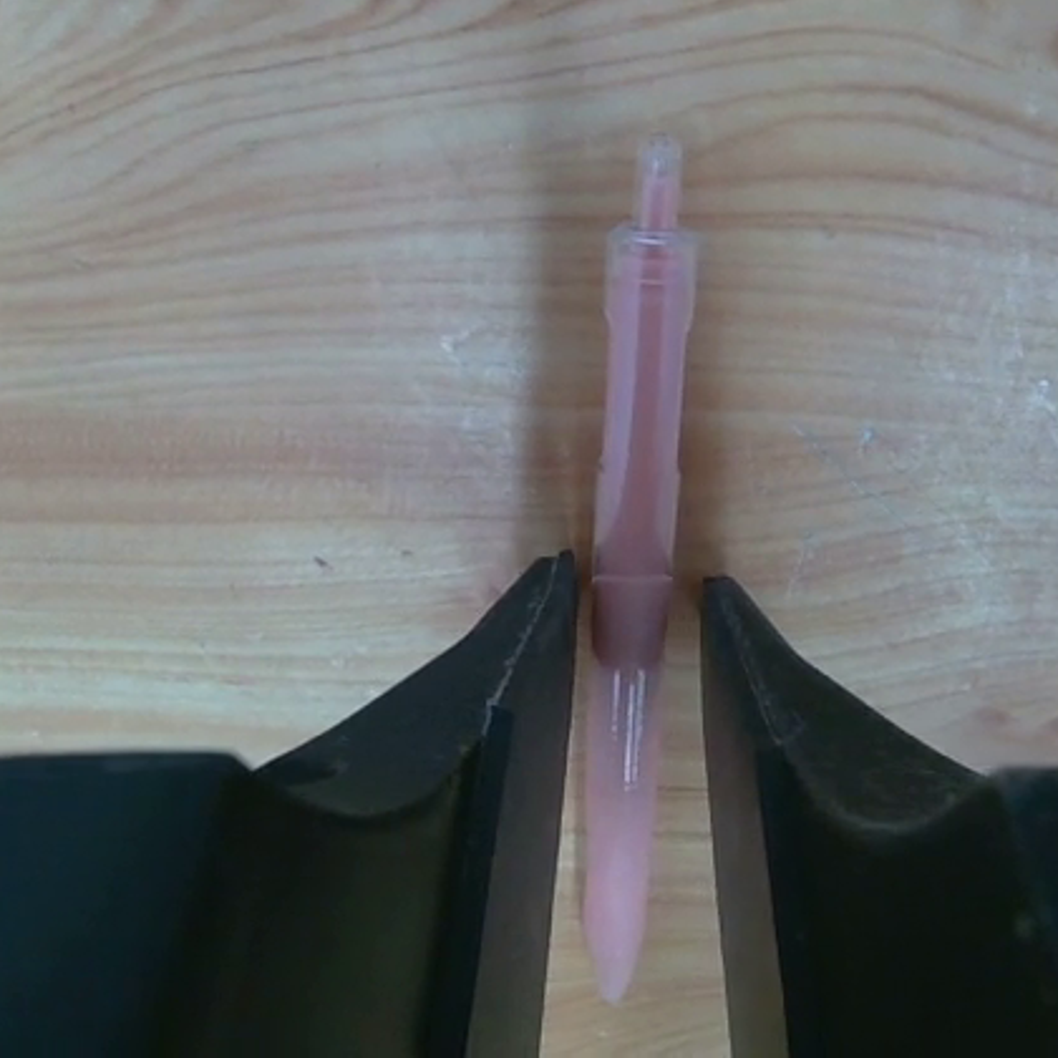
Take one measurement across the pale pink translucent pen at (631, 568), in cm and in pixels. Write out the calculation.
Actual size: about 1.1 cm
Edges: (595, 566), (670, 571)
Apparent size = sqrt((670 - 595)^2 + (571 - 566)^2) = 75 px
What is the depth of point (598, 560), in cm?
14.8
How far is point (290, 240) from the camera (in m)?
0.138
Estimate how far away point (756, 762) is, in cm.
7.8
